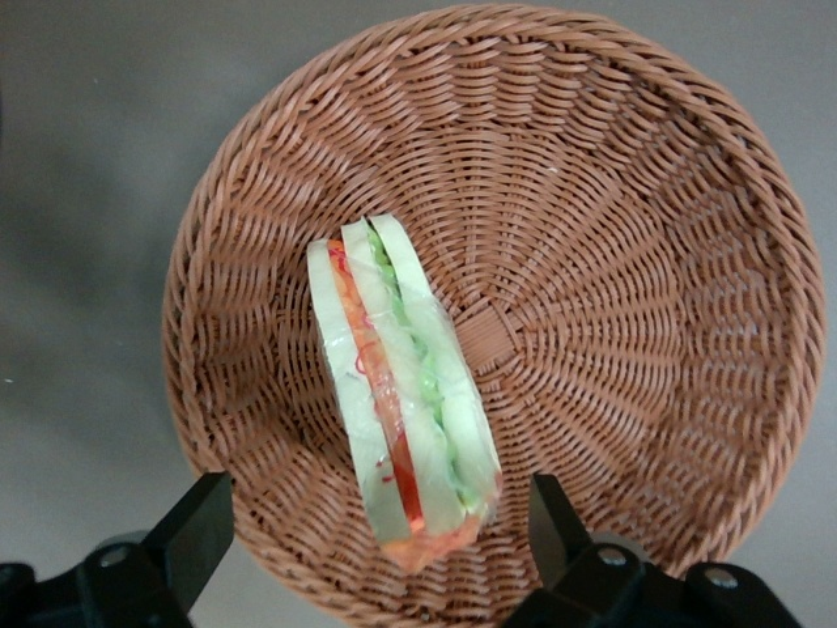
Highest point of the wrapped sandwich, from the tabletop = 12.6cm
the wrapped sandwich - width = 4.9cm
